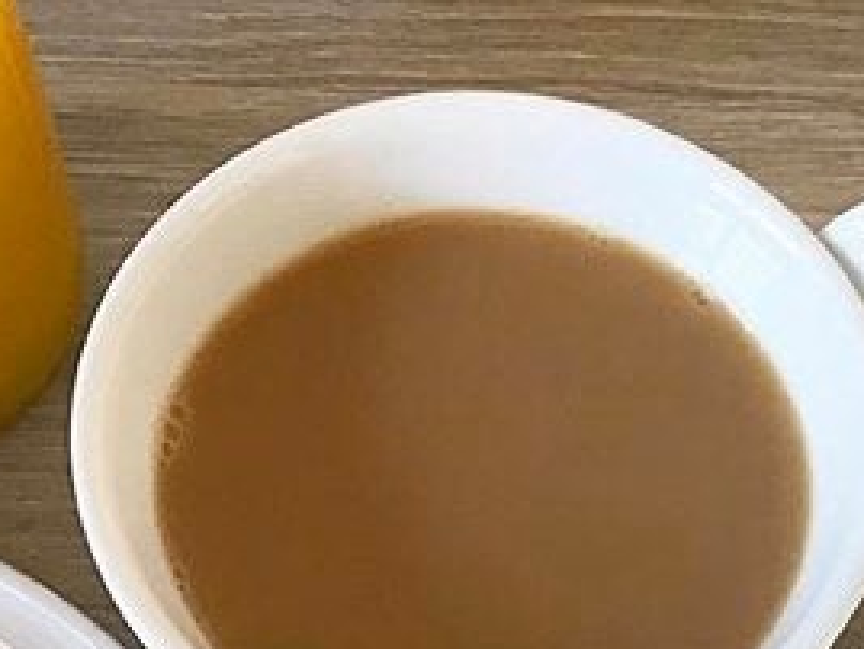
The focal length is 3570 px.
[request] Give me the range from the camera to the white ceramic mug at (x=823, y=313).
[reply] approx. 47.1cm
